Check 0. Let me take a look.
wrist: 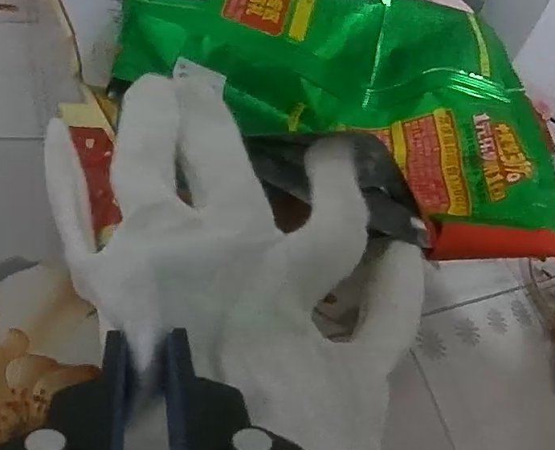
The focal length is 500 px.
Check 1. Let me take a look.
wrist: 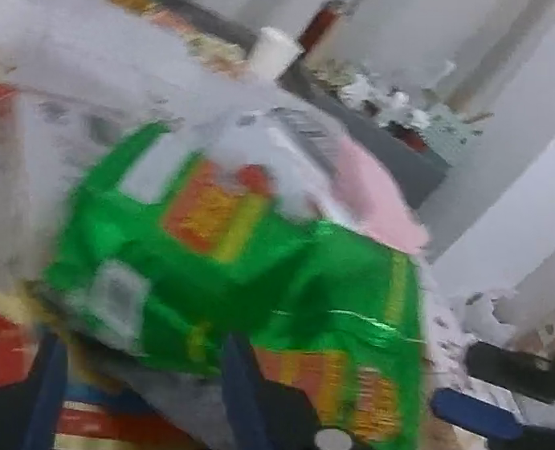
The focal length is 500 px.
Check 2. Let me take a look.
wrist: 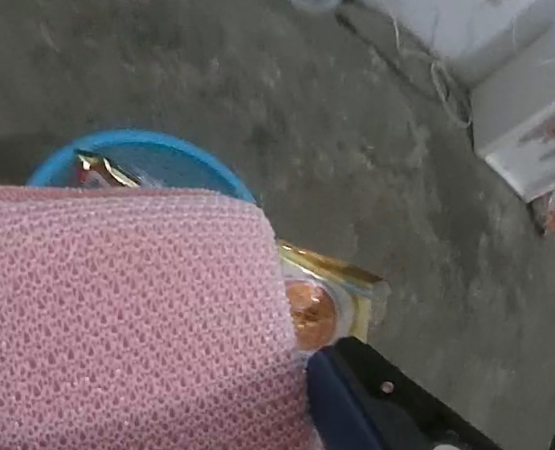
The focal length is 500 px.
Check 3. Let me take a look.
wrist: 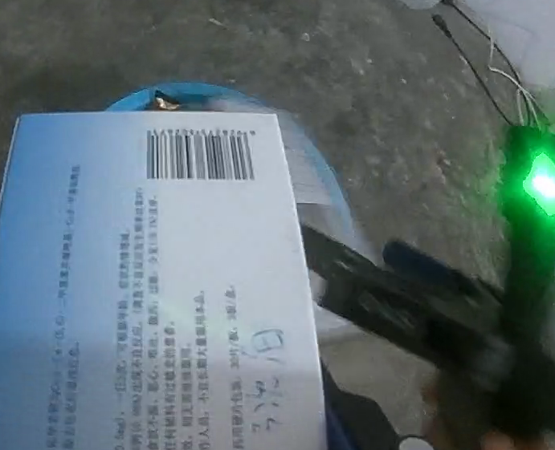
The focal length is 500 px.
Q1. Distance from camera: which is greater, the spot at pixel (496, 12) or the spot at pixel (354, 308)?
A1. The spot at pixel (496, 12)

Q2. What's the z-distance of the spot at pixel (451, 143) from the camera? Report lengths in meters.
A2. 0.893 m

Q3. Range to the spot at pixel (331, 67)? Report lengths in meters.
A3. 0.761 m

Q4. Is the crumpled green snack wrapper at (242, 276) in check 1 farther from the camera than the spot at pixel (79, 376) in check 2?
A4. Yes

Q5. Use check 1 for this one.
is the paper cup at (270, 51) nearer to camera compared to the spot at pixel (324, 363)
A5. No

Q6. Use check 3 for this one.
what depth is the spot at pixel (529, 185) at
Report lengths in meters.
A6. 0.170 m

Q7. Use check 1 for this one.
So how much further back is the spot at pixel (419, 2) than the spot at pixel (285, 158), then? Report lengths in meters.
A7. 0.992 m

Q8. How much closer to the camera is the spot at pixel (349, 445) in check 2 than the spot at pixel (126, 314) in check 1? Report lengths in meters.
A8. 0.110 m

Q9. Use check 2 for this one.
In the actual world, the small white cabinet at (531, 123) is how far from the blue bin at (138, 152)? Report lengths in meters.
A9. 0.999 m

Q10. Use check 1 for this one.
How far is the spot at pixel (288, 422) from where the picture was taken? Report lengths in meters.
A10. 0.087 m

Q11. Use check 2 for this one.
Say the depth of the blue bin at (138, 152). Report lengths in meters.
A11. 0.441 m

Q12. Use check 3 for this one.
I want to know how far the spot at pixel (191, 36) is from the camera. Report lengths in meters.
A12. 0.632 m

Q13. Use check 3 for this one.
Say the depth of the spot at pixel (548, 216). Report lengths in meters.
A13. 0.165 m

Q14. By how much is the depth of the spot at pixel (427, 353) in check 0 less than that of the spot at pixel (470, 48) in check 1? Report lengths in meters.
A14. 1.267 m

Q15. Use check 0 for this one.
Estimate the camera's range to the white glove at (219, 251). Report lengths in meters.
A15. 0.129 m

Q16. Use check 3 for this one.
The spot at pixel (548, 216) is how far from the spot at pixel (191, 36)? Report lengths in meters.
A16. 0.571 m

